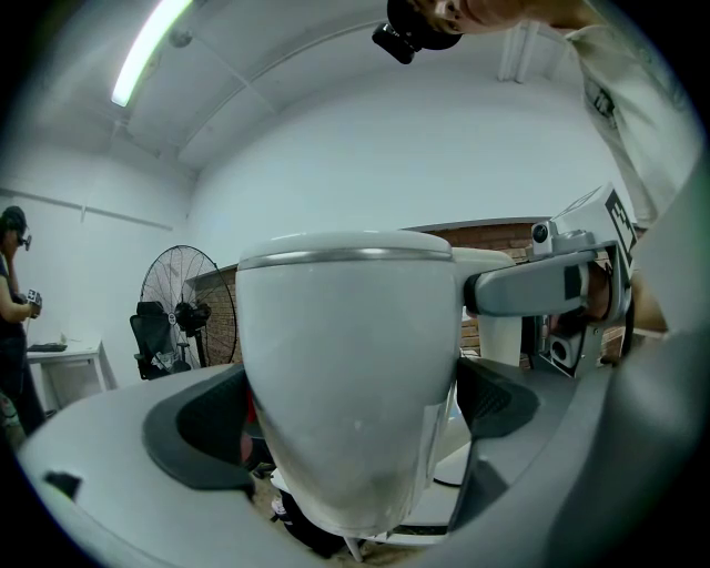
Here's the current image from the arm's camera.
I want to know how far point (317, 333) is from the camera. Report lengths in m. Leave out the unit.
0.065

Measure the straight-line distance from point (271, 342) to point (237, 145). Report lengths in m. Leave out the unit.
2.347

Is it point (418, 161) or point (237, 145) that's closer to the camera?
point (418, 161)

Which one is closer up, point (269, 155) or point (409, 164)?
point (409, 164)

what is distance of point (293, 324) to the camera
Report lengths in m. Leave out the unit.
0.066

In this picture, how far from the camera is point (271, 342) (m)? Leave out the unit.
0.070

